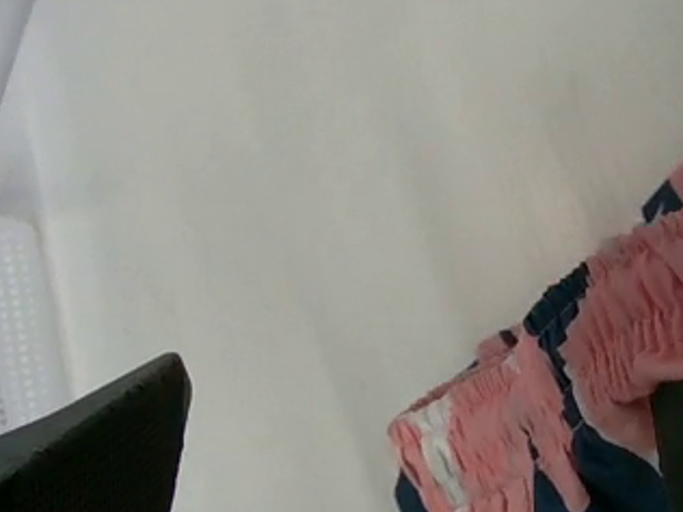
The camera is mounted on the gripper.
Query: In this picture, how far from the camera is pixel (232, 214) in m?
Result: About 0.497m
Query: Does pixel (238, 5) lie beyond 0.79m of the camera? Yes or no?
Result: No
Query: How far does pixel (400, 150) lie from the point of view of this shot in m?
Result: About 0.358m
Query: Where along the depth axis is pixel (558, 223), counting from the camera in m?
Result: About 0.290m
Query: As seen in the photo, which lies farther from the camera: pixel (608, 48) or pixel (491, 83)?
Result: Pixel (491, 83)
Query: How far is pixel (591, 214) from me, looking through this camera in m?
Result: About 0.277m
